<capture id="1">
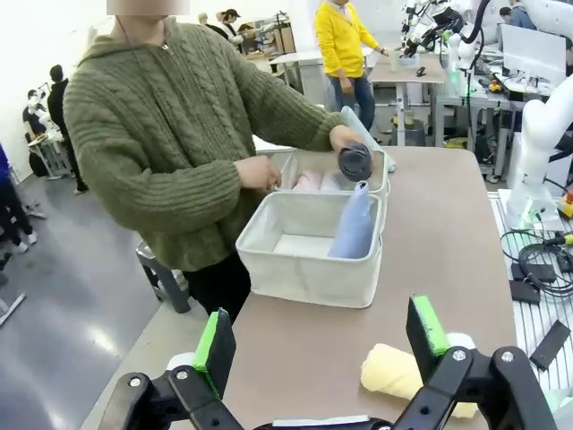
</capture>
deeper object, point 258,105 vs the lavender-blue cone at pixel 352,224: Point 258,105
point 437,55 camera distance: 2573 mm
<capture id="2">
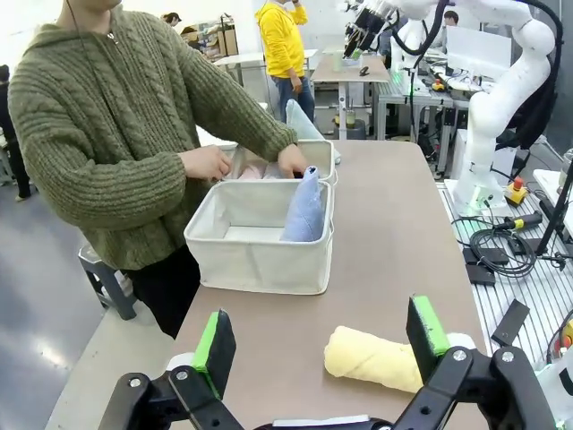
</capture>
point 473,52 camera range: 2064 mm
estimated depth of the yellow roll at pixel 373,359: 446 mm
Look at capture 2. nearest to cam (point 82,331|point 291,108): Point 291,108
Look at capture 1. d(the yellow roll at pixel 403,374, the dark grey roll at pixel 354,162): 550 mm
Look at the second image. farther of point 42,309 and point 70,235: Point 70,235
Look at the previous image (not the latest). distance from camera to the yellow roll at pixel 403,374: 445 mm
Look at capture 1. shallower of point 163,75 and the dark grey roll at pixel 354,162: Point 163,75
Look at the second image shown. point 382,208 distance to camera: 860 mm
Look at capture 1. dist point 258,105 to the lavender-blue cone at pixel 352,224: 434 mm
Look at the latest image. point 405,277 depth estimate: 660 mm
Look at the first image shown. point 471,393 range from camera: 86 mm
